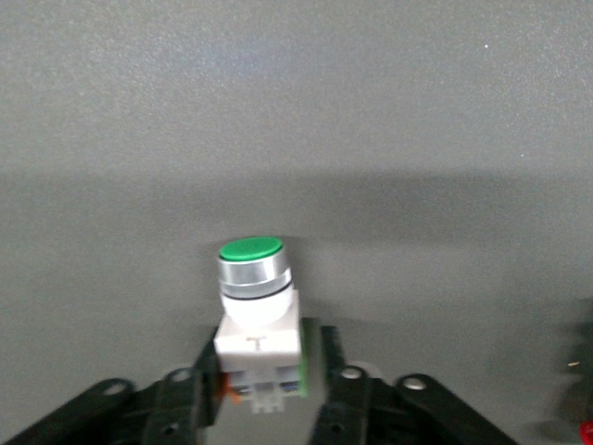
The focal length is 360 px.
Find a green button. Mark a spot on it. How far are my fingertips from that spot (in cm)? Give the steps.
Where the fingertips would meet: pixel (276, 362), depth ~ 16.4 cm
Green button: pixel (247, 249), depth ~ 13.9 cm
Forward = object depth - fingertip depth = 13.9 - 16.4 = -2.5 cm
Right of the fingertips ~ -1.0 cm
Down from the fingertips ~ -5.3 cm
Straight-line distance = sqrt(forward**2 + right**2 + down**2) = sqrt((-2.5)**2 + (-1.0)**2 + (-5.3)**2) = 5.9 cm
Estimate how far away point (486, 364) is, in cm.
17.4
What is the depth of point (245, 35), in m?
0.136
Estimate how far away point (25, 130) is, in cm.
14.6
